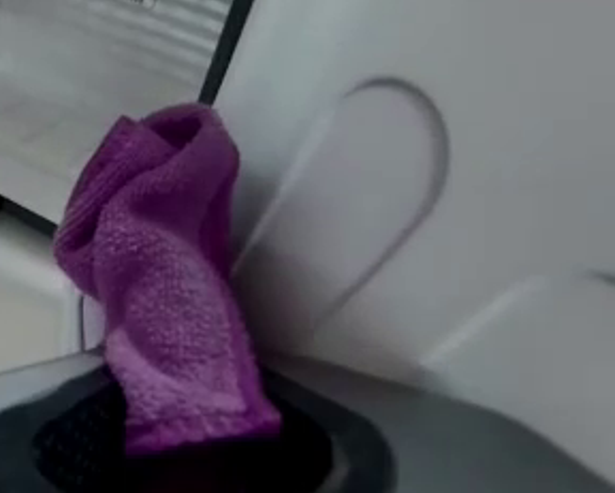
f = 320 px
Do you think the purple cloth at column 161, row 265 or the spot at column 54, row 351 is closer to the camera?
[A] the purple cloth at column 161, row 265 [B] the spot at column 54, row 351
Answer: [A] the purple cloth at column 161, row 265
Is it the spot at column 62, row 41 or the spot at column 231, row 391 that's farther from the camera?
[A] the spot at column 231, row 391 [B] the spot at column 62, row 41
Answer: [B] the spot at column 62, row 41
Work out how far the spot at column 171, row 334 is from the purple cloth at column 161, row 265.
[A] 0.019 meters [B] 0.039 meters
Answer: [A] 0.019 meters
